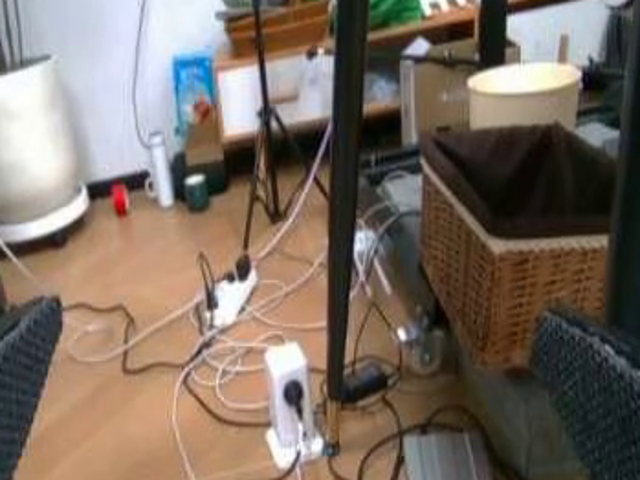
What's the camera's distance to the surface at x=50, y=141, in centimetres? about 209 cm
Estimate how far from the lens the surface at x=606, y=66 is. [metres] about 2.30 m
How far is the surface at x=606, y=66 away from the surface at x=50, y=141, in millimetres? about 2003 mm
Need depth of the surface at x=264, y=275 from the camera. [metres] about 1.78 m
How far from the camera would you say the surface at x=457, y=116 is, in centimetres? about 216 cm
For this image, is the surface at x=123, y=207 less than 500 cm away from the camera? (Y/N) Y
